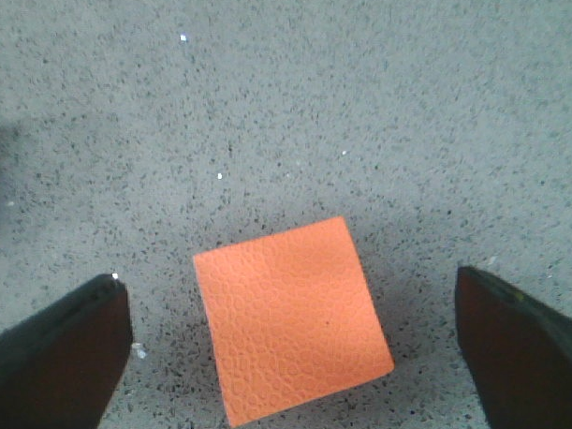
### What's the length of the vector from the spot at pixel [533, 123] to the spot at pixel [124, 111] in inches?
approx. 9.5 inches

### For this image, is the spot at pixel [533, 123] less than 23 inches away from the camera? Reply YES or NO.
YES

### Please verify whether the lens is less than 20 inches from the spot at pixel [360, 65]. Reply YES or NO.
YES

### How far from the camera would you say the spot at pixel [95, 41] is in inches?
approx. 11.2 inches

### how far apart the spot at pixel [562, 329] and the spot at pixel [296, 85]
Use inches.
approx. 8.9 inches

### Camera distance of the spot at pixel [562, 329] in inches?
approx. 3.0 inches

